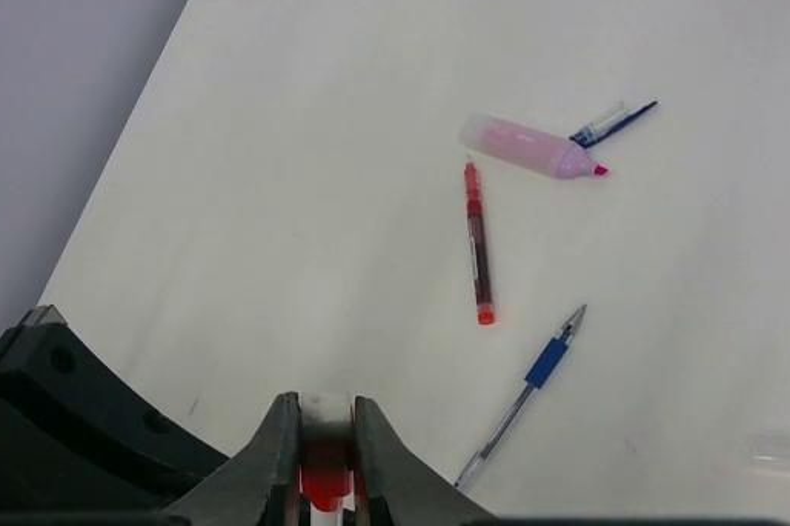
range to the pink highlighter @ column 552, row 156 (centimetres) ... 36.9
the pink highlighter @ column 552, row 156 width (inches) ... 1.0
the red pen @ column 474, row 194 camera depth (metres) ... 0.395
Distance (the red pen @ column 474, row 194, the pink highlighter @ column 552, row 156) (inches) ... 2.1
